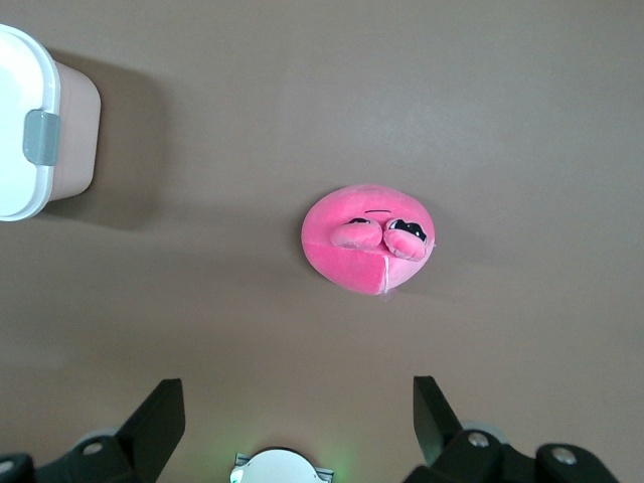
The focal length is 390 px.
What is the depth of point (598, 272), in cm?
62.6
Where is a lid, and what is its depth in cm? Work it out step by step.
Location: (30, 81)
Opposite edges: (30, 37), (30, 215)
Size in pixels = 215 − 37 = 178 px
Real size ≈ 22.3 cm
Depth = focal length × real size / size in pixels = 390 × 22.3 / 178 = 48.9 cm
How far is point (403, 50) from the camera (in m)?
0.578
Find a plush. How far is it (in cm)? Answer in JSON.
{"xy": [367, 233], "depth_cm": 44.1}
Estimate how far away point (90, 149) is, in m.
0.614
